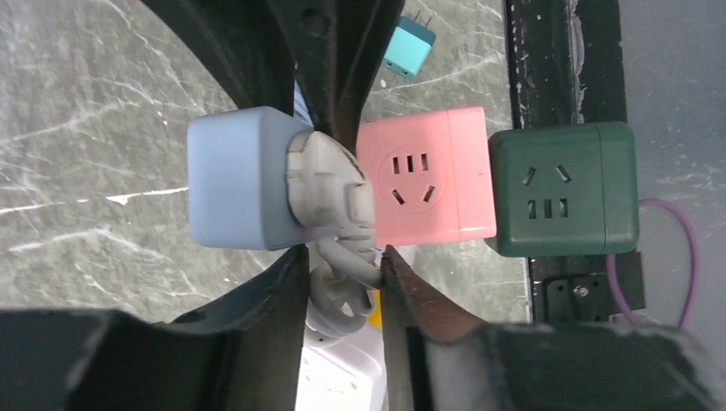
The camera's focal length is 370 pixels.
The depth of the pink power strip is 16.4 cm.
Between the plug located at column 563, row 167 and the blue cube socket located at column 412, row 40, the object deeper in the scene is the blue cube socket.
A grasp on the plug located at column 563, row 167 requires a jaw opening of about 5.7 cm.
